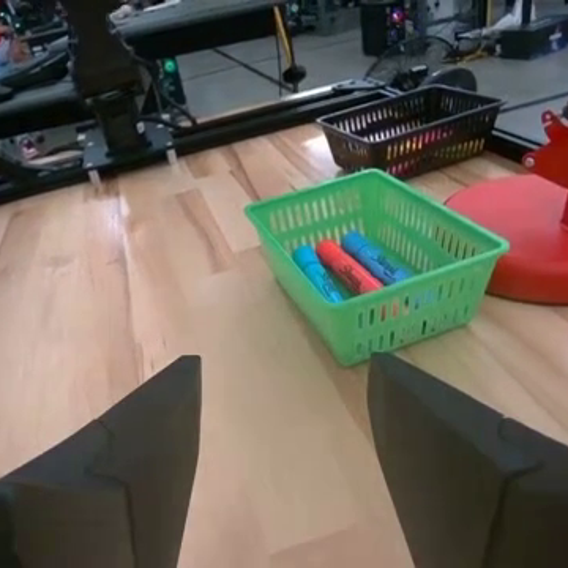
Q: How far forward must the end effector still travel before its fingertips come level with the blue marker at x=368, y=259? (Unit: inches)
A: 10.1 inches from the fingertips.
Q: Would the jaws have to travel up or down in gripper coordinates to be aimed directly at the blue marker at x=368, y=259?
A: Go down.
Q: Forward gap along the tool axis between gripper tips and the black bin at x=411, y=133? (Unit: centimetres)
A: Something like 40.5 centimetres.
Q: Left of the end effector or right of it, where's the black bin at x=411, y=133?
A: right
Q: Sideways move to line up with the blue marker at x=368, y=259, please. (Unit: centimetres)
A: 8.1 centimetres right.
